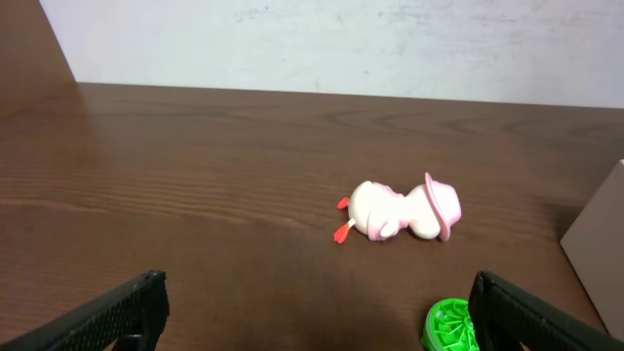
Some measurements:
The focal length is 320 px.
> Once the picture is rotated 180 degrees, which would have the smaller top-origin y pixel value, the pink duck toy located at (384,211) or the green round toy located at (449,330)?
The green round toy.
> If grasping right here misses the pink duck toy located at (384,211), should the retry be further to the right or left in the camera view?
Right.
> A vertical line starts at the photo's centre and slides sideways. To cross the green round toy located at (449,330) before reaching a side edge, which way should it slide, left or right?
Right.
